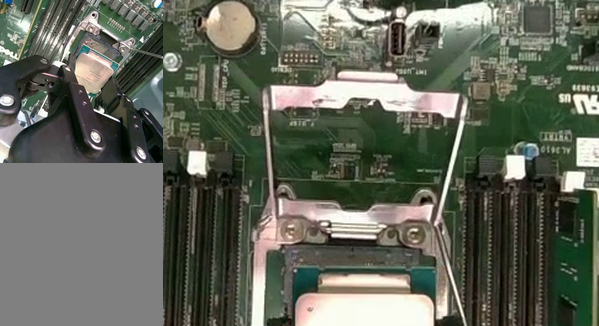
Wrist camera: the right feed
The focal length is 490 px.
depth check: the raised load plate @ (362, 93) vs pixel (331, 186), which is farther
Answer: Pixel (331, 186).
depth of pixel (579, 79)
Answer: 20.2 cm.
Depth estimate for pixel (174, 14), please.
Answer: 18.7 cm.
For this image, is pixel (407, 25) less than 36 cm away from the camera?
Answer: Yes.
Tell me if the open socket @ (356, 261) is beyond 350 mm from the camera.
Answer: No.
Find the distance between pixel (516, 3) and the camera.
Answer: 20.0 cm.
